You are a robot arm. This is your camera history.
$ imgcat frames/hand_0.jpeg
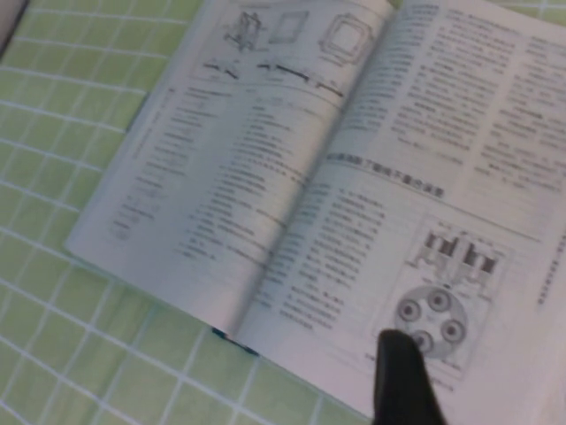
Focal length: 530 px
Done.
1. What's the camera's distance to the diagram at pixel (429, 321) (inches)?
~12 in.
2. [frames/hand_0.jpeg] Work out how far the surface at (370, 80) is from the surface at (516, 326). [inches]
~7 in.
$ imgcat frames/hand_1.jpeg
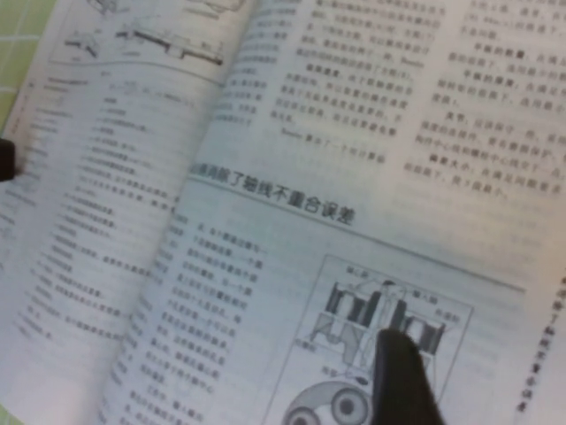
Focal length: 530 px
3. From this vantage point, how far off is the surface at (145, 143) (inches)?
~10 in.
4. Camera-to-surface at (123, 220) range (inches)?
~10 in.
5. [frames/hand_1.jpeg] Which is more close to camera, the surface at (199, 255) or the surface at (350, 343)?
The surface at (350, 343).
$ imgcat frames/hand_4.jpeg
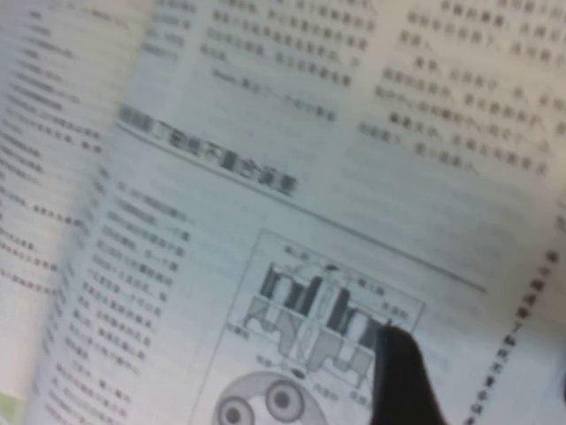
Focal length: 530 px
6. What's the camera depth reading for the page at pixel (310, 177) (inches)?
~6 in.
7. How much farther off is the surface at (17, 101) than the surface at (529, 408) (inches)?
~4 in.
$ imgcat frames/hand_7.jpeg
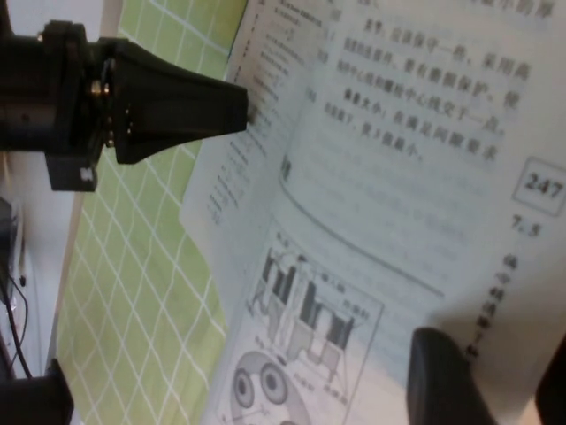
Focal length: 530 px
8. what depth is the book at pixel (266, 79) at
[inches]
~12 in.
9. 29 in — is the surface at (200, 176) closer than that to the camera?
Yes.
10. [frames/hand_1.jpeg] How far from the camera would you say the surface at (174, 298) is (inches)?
~8 in.
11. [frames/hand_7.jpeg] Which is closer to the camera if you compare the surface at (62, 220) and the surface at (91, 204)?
The surface at (91, 204).
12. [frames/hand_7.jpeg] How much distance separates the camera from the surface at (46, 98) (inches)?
~10 in.
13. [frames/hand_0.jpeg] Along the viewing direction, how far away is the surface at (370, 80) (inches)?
~14 in.
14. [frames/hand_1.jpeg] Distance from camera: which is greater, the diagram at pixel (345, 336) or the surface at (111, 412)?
The surface at (111, 412).
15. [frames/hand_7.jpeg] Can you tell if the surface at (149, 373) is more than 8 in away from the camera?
Yes.
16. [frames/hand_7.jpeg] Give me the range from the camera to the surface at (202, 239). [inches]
~14 in.
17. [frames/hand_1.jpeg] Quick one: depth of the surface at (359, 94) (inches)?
~8 in.
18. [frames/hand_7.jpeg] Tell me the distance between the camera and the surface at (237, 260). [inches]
~12 in.
